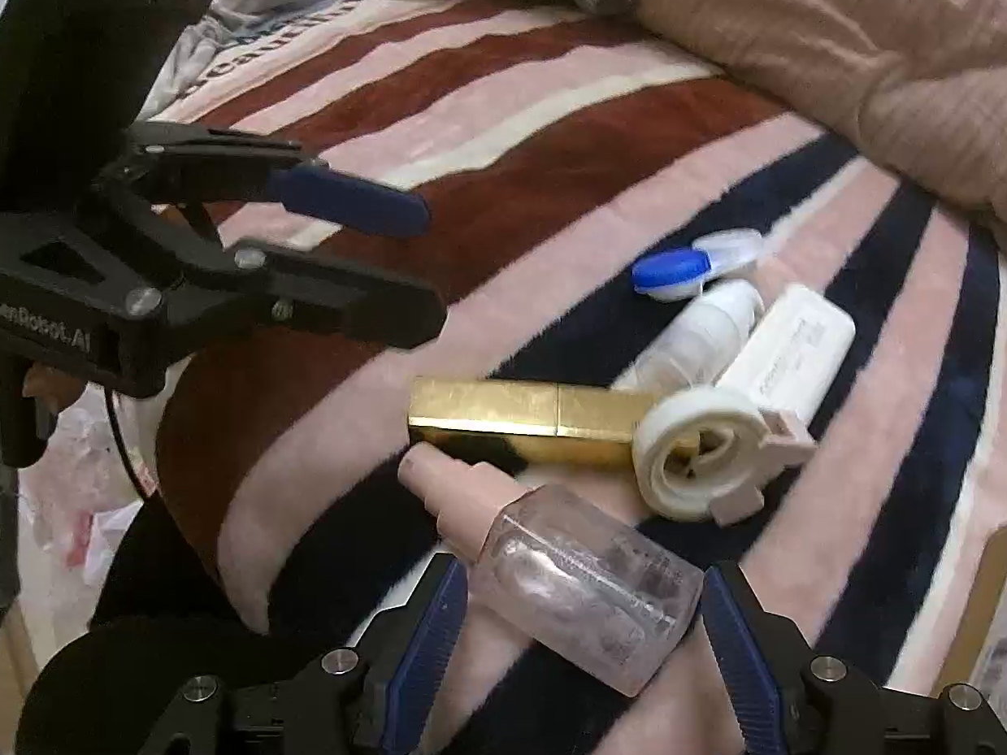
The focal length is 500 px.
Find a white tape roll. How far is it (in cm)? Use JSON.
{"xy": [721, 412], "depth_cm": 13.0}
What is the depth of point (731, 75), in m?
0.33
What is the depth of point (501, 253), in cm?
19.4
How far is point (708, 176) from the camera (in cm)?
23.5
